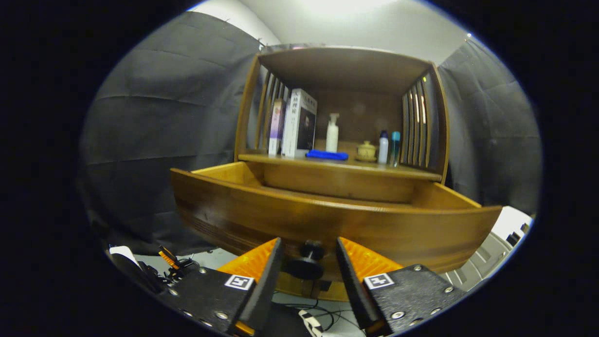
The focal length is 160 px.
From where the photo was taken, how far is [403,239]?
13.8 cm

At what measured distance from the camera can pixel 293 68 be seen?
488 millimetres

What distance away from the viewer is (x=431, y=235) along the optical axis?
0.126 m

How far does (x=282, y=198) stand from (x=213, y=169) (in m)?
0.235

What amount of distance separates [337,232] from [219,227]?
0.183 metres

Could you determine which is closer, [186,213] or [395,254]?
[395,254]

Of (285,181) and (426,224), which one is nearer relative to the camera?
(426,224)

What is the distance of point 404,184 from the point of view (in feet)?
1.337

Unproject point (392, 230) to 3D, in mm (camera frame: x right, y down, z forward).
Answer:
(102, 77, 141)

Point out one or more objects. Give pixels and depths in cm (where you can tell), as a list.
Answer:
- teal bottle [395,147]: 52.4 cm
- white pump bottle [333,133]: 58.9 cm
- small dark round knob [306,264]
- small yellowish lidded jar [366,150]: 53.5 cm
- brown wooden cabinet [345,68]: 44.4 cm
- wooden countertop [405,172]: 31.1 cm

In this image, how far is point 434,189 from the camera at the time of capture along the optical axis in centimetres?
26.5

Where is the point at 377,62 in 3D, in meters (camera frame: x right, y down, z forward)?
(0.238, -0.390, 0.350)

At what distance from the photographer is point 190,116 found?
30.65 inches

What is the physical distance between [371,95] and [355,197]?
0.541 m

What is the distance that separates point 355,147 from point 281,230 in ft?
1.954

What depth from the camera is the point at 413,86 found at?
0.406 meters

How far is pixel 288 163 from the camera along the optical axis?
378 mm
